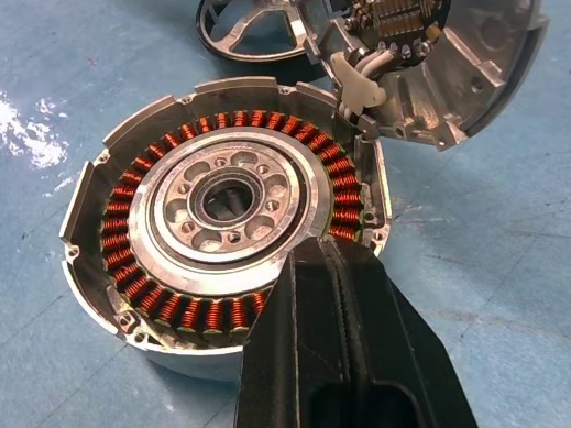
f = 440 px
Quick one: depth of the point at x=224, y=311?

It's 11.6 centimetres away.

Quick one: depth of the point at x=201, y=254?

It's 12.1 centimetres away.

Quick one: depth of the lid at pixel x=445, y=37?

It's 8.9 centimetres away.

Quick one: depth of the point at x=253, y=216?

It's 12.6 centimetres away.

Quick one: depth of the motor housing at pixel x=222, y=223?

It's 12.8 centimetres away.

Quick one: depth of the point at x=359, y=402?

It's 6.2 centimetres away.

